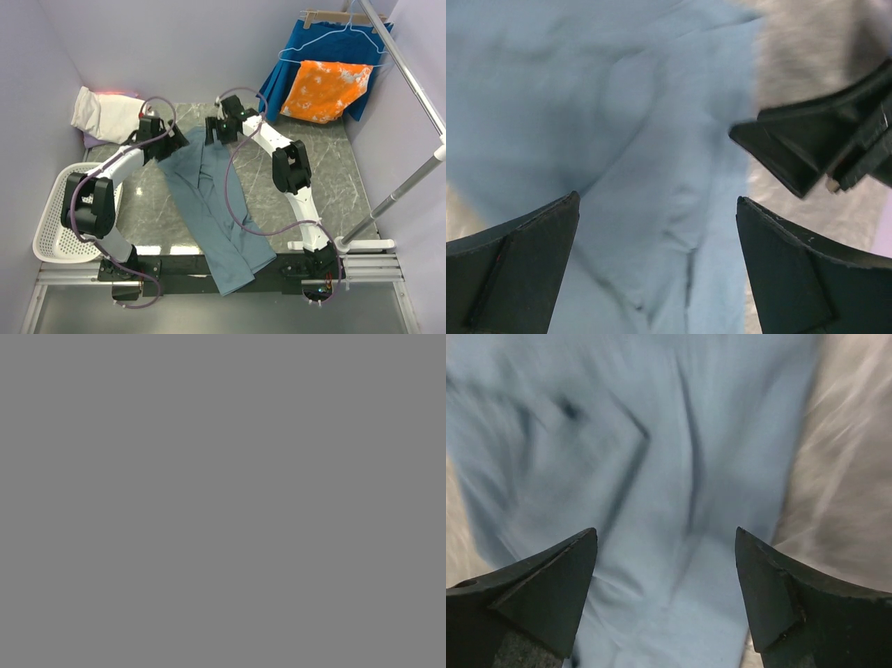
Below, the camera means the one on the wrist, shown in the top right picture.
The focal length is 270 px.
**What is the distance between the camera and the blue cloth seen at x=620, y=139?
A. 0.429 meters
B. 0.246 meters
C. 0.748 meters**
B. 0.246 meters

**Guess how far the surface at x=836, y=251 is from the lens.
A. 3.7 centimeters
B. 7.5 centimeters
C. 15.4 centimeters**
B. 7.5 centimeters

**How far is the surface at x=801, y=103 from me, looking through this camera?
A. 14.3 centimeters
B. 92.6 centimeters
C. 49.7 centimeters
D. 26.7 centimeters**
D. 26.7 centimeters

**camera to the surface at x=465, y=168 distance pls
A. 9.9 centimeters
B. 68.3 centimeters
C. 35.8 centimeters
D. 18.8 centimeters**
D. 18.8 centimeters

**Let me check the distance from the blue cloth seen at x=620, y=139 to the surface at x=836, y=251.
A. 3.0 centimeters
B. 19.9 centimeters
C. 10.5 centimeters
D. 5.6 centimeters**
B. 19.9 centimeters

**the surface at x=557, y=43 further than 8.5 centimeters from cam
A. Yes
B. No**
A. Yes

